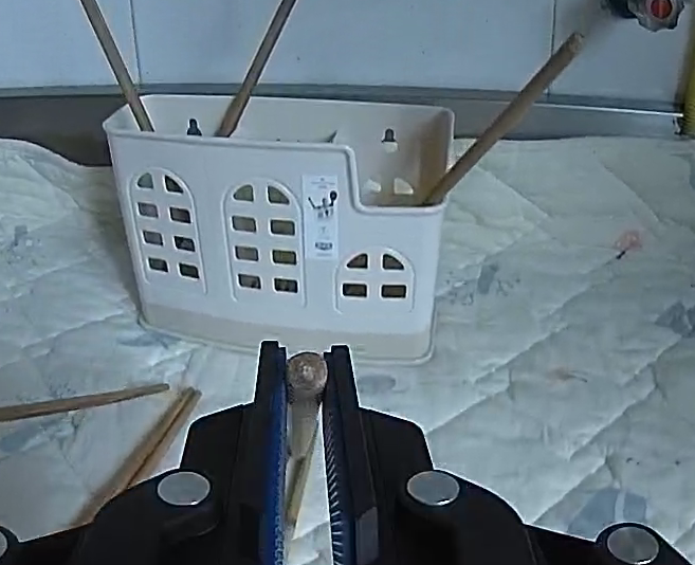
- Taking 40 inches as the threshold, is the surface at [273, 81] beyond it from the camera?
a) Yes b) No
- b
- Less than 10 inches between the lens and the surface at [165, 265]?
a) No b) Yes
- a
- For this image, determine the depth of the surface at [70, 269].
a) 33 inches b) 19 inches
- b
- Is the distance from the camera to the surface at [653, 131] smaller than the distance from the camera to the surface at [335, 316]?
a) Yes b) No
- b
